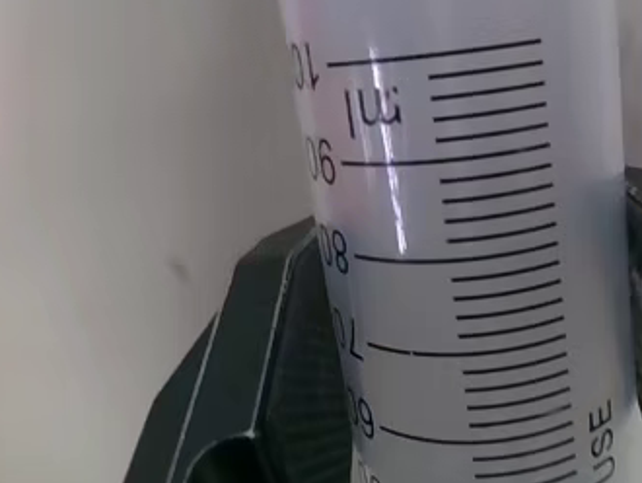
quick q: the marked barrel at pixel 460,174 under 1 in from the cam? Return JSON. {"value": false}
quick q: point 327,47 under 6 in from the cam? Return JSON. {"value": true}
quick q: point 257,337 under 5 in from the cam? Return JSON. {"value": true}
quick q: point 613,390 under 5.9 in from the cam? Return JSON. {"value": true}
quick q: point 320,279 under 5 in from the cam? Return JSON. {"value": true}
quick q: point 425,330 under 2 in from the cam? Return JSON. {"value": false}
